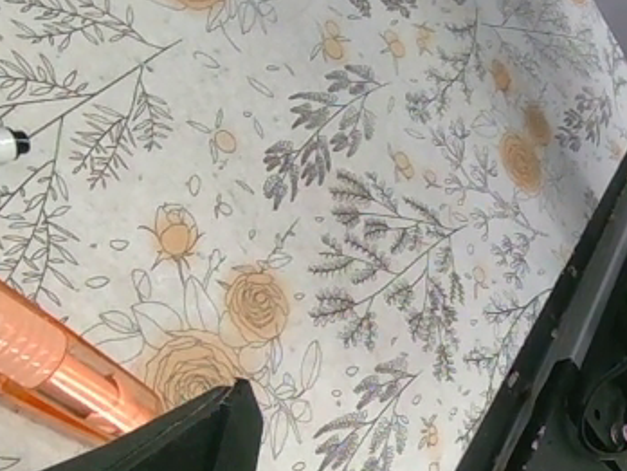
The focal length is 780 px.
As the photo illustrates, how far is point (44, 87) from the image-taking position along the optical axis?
10.84 inches

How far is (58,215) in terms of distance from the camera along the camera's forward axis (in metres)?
0.262

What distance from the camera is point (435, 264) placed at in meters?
0.370

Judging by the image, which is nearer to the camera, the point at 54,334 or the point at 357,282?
the point at 54,334

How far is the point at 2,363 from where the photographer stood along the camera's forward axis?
0.223 metres

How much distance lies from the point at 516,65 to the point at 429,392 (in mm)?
242

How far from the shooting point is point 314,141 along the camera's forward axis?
0.346 metres

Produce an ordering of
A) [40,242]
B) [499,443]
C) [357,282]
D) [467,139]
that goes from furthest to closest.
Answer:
[467,139]
[499,443]
[357,282]
[40,242]

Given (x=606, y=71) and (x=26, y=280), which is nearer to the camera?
(x=26, y=280)

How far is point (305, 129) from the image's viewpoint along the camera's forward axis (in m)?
0.344

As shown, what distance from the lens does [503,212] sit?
0.423m

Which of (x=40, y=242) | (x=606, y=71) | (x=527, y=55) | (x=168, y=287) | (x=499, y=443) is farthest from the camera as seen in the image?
(x=606, y=71)

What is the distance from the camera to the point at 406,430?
1.058 ft

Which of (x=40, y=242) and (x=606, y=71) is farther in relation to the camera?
(x=606, y=71)

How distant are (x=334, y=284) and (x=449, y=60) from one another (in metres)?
0.175

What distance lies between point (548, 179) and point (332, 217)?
0.190 m

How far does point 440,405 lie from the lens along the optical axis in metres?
0.340

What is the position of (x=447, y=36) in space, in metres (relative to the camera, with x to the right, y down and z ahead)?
(0.077, -0.113, 0.443)

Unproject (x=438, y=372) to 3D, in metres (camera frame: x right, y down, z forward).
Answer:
(0.057, 0.062, 0.347)

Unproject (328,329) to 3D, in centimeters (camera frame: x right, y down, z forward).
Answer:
(0.7, 3.7, 31.5)

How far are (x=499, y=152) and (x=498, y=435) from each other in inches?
6.56

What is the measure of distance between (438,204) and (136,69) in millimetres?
158

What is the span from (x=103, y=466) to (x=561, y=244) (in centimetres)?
39.0
